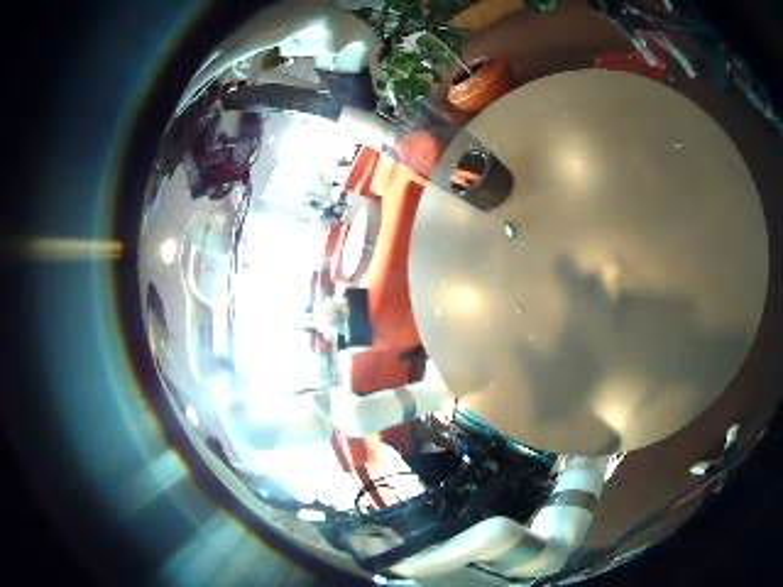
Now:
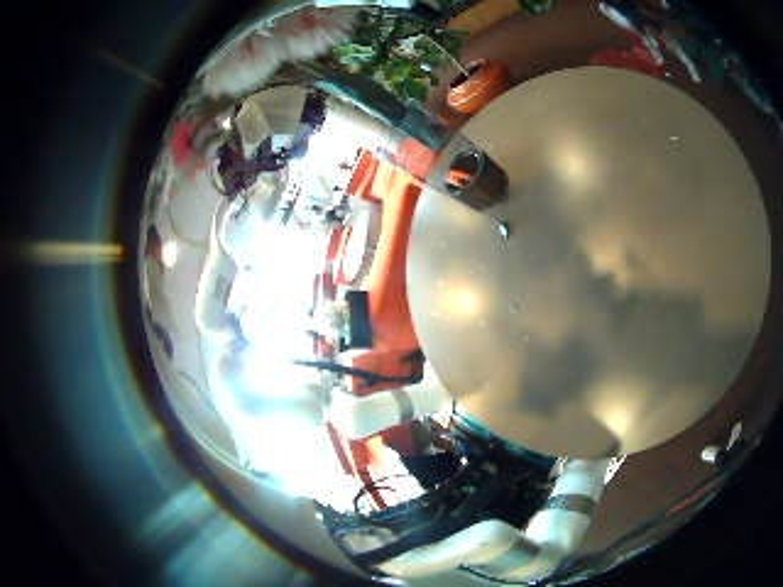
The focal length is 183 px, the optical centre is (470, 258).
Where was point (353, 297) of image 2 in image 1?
[352, 294]
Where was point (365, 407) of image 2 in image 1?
[366, 405]
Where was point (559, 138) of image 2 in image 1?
[561, 139]
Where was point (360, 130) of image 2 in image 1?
[360, 127]
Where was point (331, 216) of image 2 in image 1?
[329, 212]
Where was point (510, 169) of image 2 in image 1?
[516, 170]
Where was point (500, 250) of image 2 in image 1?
[504, 251]
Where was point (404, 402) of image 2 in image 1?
[407, 400]
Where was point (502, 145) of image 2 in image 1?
[506, 144]
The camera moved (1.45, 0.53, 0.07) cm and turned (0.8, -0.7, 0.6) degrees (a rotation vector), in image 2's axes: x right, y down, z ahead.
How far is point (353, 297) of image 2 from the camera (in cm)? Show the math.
In image 1: (352, 294)
Lens distortion: too large to triangulate
Depth ≈ 100.1 cm
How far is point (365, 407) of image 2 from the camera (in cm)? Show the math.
In image 1: (366, 405)
Lens distortion: too large to triangulate
Depth ≈ 30.4 cm
